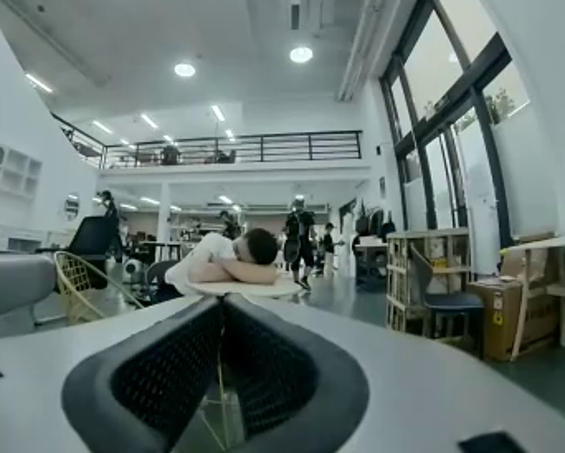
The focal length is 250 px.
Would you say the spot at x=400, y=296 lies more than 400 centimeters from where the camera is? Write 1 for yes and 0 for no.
0

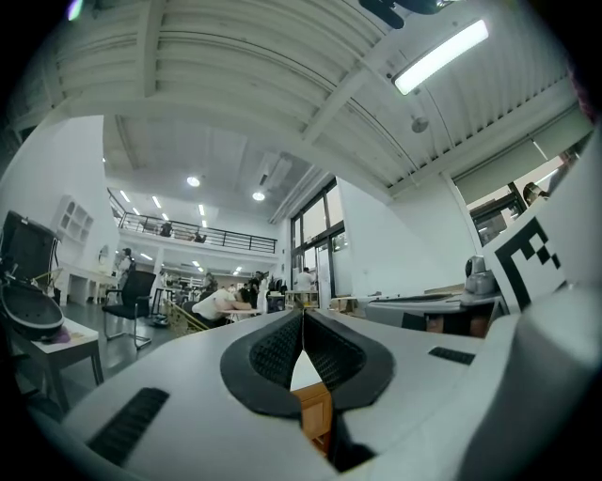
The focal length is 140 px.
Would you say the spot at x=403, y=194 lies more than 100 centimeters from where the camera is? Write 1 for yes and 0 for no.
1

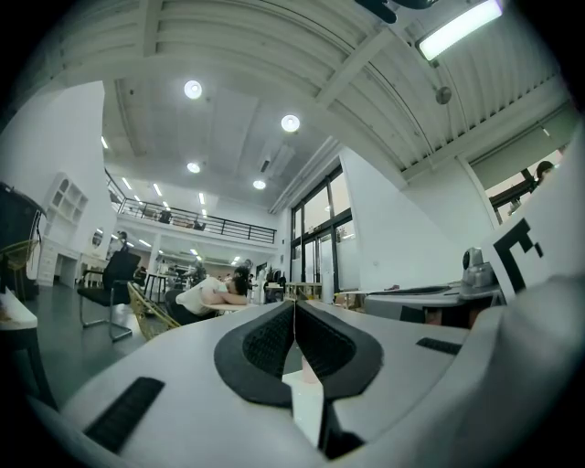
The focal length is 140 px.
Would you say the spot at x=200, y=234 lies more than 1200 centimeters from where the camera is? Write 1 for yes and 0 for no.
0

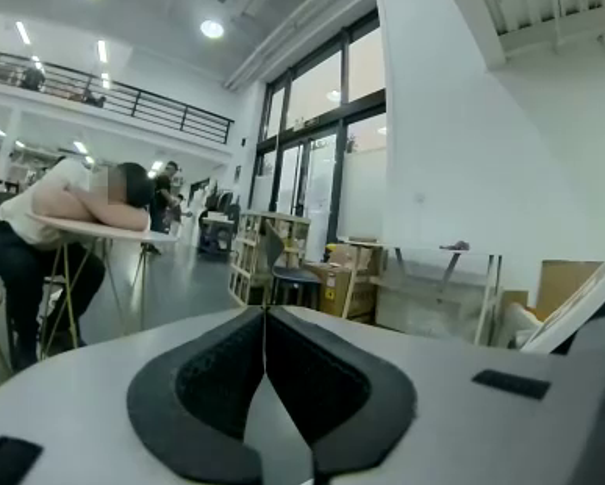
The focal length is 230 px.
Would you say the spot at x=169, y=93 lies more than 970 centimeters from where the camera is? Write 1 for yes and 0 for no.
0

